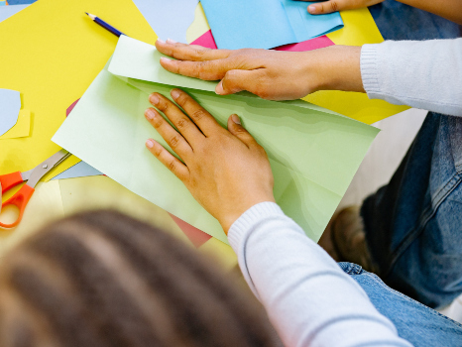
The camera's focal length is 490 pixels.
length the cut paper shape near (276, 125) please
The longest visible dimension of the cut paper shape near (276, 125) is 28.6 cm.
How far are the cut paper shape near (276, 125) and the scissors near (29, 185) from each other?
The estimated distance from the scissors near (29, 185) to the cut paper shape near (276, 125) is 25.3 cm.
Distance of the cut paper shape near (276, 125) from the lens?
The picture puts the cut paper shape near (276, 125) at a depth of 49.1 cm.
